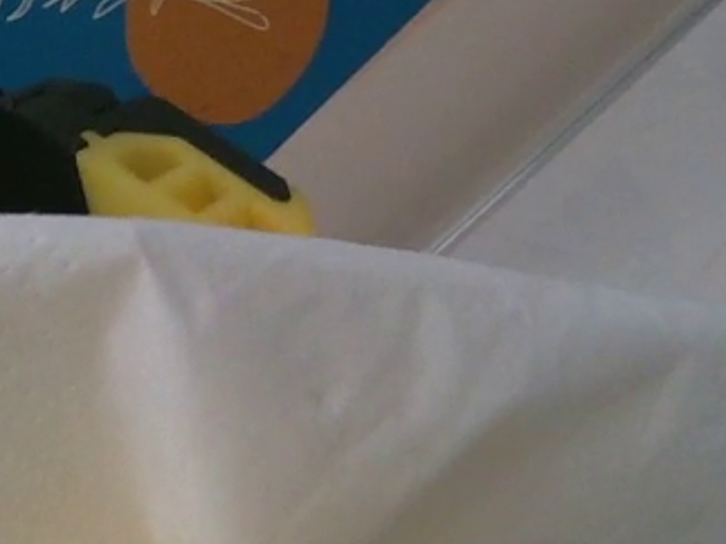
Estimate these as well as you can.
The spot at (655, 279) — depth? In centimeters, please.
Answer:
59.7 cm
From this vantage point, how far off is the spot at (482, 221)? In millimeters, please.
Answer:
732 mm
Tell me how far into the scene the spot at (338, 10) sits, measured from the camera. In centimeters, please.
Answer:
70.2 cm
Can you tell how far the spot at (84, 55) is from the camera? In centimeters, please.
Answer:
63.6 cm
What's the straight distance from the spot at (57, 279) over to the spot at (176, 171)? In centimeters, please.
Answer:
9.3 cm
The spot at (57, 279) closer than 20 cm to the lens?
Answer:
yes
